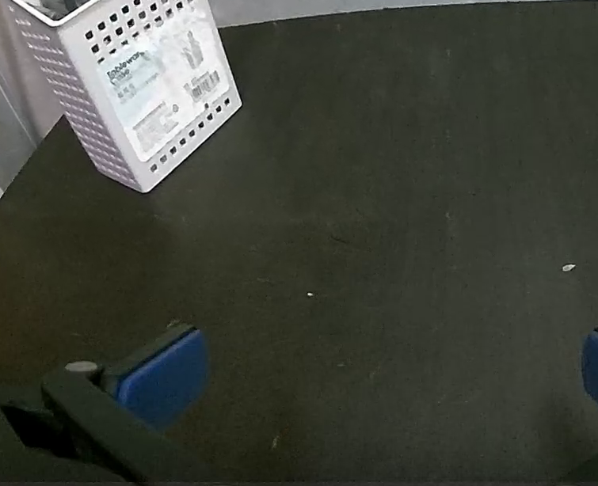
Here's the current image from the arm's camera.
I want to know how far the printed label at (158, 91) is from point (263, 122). about 3.3 in
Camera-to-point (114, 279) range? about 14.1 in
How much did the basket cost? Can't tell from the photo.
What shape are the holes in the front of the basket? Roughly square.
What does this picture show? A pale plastic basket with a label on it stands on a dark surface, with parts of a gripper with blue pads at the edges of the view.
